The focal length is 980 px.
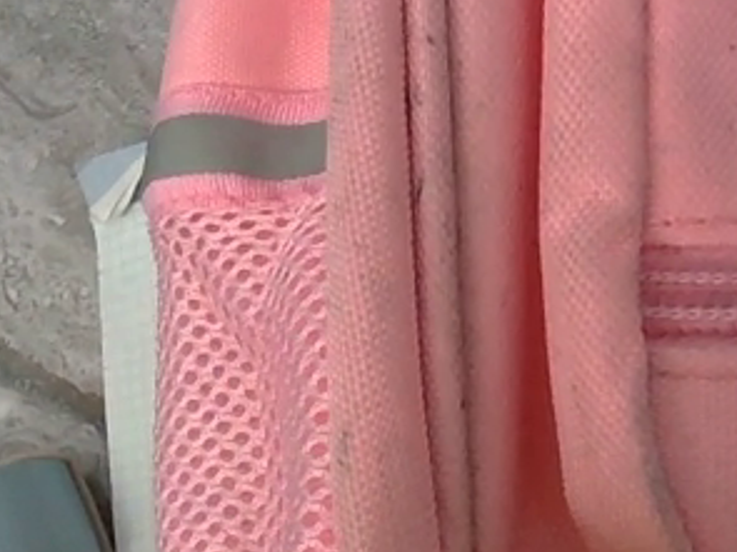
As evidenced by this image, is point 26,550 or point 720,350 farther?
point 26,550

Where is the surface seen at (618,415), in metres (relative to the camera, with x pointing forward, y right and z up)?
(0.100, 0.026, -0.015)

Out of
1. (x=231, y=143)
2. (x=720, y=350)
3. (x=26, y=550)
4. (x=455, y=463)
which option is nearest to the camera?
(x=455, y=463)

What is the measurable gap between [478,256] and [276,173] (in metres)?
0.043

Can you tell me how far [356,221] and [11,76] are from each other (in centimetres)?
30.2

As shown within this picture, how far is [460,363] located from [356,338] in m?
0.010

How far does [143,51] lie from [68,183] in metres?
0.050

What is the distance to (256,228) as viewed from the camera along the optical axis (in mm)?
127

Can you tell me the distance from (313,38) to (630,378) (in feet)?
0.218

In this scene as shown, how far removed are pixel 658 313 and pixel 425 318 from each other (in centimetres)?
3.2

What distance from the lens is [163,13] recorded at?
0.327 metres

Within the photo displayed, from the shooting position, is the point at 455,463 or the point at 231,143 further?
the point at 231,143

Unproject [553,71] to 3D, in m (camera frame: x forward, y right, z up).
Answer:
(0.106, 0.020, 0.022)

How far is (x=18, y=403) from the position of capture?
12.63 inches

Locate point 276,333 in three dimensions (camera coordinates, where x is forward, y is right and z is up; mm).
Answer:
(120, -11, -7)

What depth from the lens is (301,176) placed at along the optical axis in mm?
127

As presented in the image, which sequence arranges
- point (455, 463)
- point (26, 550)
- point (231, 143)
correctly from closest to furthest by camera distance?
1. point (455, 463)
2. point (231, 143)
3. point (26, 550)

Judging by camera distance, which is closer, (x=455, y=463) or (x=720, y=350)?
(x=455, y=463)

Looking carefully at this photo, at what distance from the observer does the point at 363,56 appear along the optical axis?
3.62 inches

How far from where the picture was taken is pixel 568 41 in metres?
0.107

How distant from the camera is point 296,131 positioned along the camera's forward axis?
0.430ft

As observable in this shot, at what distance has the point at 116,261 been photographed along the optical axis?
297 mm

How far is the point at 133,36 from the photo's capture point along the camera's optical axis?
332 mm
